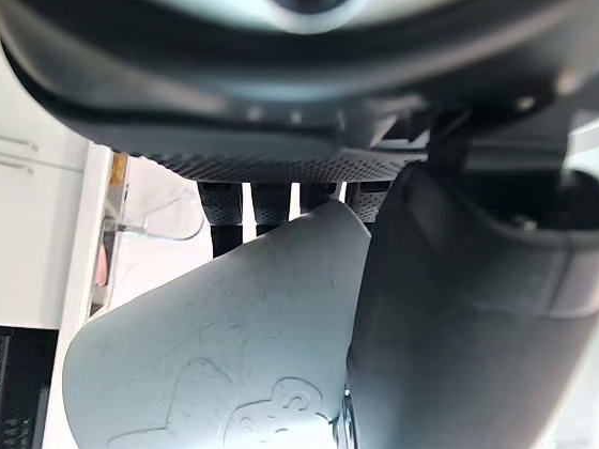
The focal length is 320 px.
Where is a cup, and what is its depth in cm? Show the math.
Location: (213, 362)
Endpoints: (189, 271), (270, 434)
Apparent size = sqrt((270 - 189)**2 + (434 - 271)**2) = 182 px
True size ~ 5.1 cm
Depth = focal length * true size / apparent size = 320 * 5.1 / 182 = 9.0 cm
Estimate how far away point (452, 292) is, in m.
0.04
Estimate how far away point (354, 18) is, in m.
0.04
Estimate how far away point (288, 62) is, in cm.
4.2
